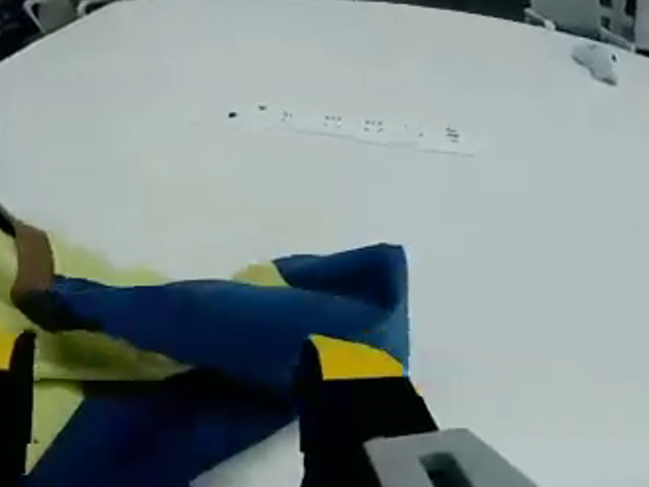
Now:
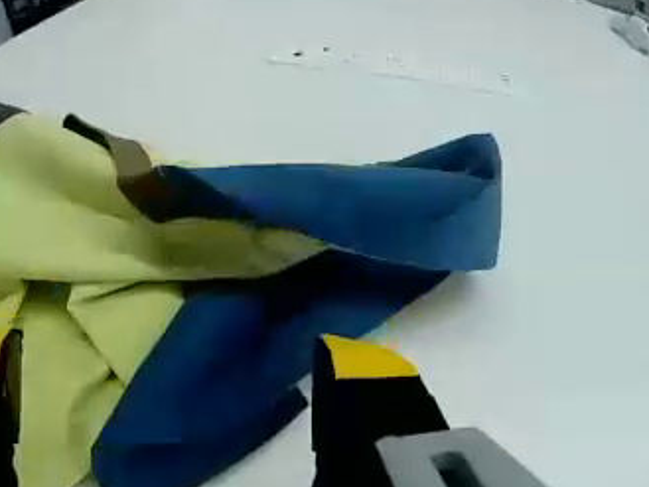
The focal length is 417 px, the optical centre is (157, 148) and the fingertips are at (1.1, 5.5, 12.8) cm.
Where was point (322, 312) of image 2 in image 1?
[210, 419]
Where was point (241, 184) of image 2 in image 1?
[125, 304]
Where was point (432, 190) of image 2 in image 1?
[324, 317]
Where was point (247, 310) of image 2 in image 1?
[140, 411]
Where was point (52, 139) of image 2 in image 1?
out of view
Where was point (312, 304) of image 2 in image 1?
[197, 412]
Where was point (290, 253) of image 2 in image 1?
[178, 364]
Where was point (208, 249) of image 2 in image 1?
[105, 354]
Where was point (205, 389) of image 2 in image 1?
[104, 479]
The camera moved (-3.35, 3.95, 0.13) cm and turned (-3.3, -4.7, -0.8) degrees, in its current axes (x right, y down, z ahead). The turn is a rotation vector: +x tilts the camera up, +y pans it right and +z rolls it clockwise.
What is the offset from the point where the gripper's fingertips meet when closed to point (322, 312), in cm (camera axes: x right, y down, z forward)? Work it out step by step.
Match in image 1: (210, 419)
Lens distortion: too large to triangulate
Estimated depth ≈ 15.2 cm
Right of the camera ≈ 6.8 cm
Down from the camera ≈ 6.7 cm
From the fingertips = (right, down, depth) - fingertips = (6.8, 6.7, 15.2) - (1.1, 5.5, 12.8) = (5.7, 1.2, 2.4) cm
Is that point where the fingertips would close? no
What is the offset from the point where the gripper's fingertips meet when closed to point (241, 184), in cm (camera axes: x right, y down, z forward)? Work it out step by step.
Match in image 1: (125, 304)
Lens distortion: too large to triangulate
Estimated depth ≈ 15.4 cm
Right of the camera = (x - centre x) * depth / focal length = (241 - 157) * 15.4 / 417 = 3.1 cm
Down from the camera = (y - centre y) * depth / focal length = (184 - 148) * 15.4 / 417 = 1.3 cm
From the fingertips = (right, down, depth) - fingertips = (3.1, 1.3, 15.4) - (1.1, 5.5, 12.8) = (2.0, -4.2, 2.6) cm
Is that point where the fingertips would close? no
